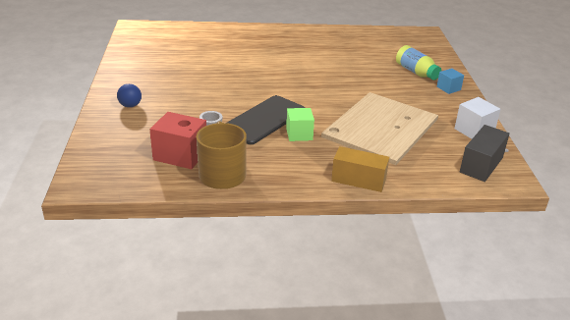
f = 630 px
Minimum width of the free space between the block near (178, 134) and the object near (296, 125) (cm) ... 14
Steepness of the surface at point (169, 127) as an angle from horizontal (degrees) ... 1
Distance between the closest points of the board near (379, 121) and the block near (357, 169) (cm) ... 5
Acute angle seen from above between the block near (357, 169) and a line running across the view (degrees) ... 18
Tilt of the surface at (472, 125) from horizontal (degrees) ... 90
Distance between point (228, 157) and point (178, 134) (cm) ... 10
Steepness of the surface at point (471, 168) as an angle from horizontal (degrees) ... 90
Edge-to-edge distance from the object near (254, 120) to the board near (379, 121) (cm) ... 7
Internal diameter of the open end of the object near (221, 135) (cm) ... 7
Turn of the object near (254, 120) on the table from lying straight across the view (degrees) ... 52
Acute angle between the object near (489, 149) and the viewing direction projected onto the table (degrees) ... 34
